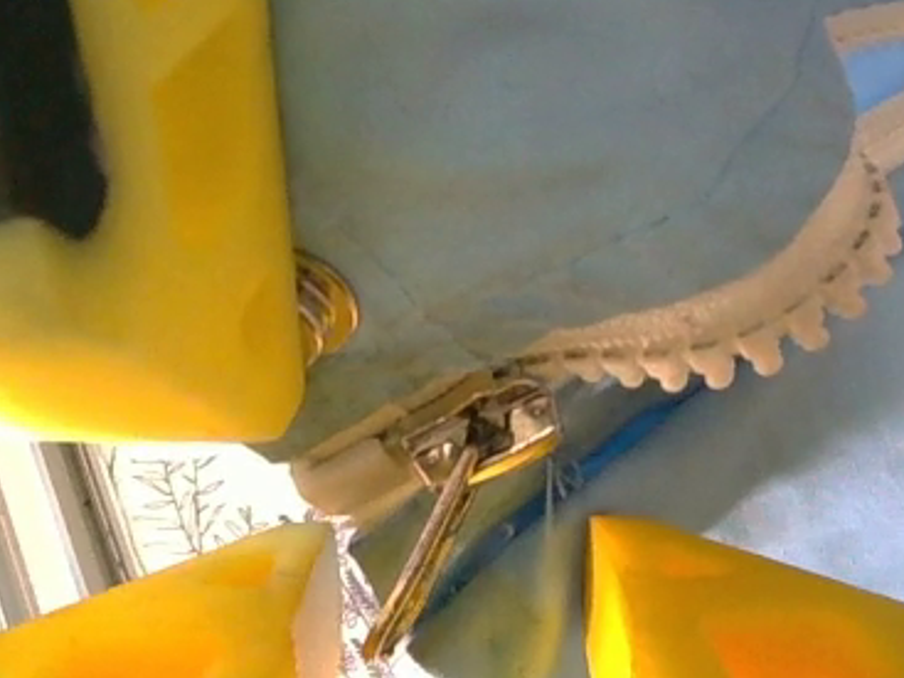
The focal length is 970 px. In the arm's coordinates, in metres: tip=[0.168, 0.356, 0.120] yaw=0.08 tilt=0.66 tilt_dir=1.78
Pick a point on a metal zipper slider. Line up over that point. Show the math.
Metal zipper slider: at (496, 432)
Going straight down, the gripper lands at: (462, 565)
Gap right in the picture ≈ 0.004 m
Gap up in the picture ≈ 0.013 m
Picture right, in the arm's axes = (cos(yaw), sin(yaw)) = (cos(0.08), sin(0.08)) = (0.997, 0.080)
Picture up, in the arm's axes = (-sin(yaw), cos(yaw)) = (-0.080, 0.997)
Move = gap right · picture right + gap up · picture up = 0.004 · (0.997, 0.080) + 0.013 · (-0.080, 0.997) = (0.003, 0.013) m
New position = tip + move = (0.168, 0.356) + (0.003, 0.013) = (0.171, 0.369) m
Length of the move = √(0.003² + 0.013²) = 0.013 m
Lined up before the move (within 0.02 m)? 0.013 < 0.02, so yes
